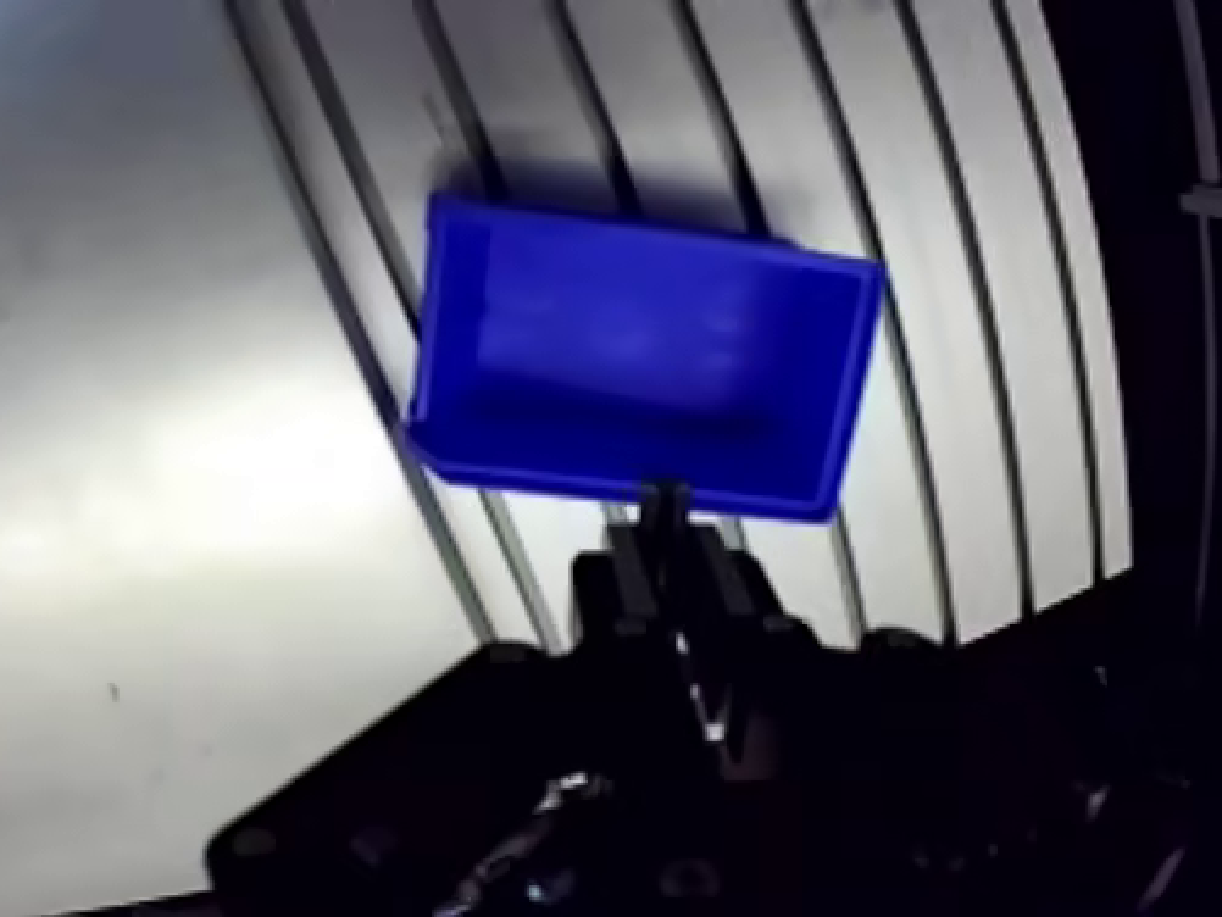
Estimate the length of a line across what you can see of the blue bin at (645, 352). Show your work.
Real size ≈ 16.9 cm
Edges: (421, 335), (858, 397)
Size in the image = sqrt((858 - 421)^2 + (397 - 335)^2) = 441 px
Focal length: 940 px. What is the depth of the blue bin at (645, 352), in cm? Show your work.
Depth = focal length * real size / size in the image = 940 * 16.9 / 441 = 36.0 cm
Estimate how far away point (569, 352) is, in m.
0.40
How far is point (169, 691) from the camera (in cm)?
44.5
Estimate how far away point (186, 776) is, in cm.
46.3
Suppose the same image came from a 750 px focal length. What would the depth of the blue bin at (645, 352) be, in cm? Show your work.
Depth = focal length * real size / size in the image = 750 * 16.9 / 441 = 28.7 cm
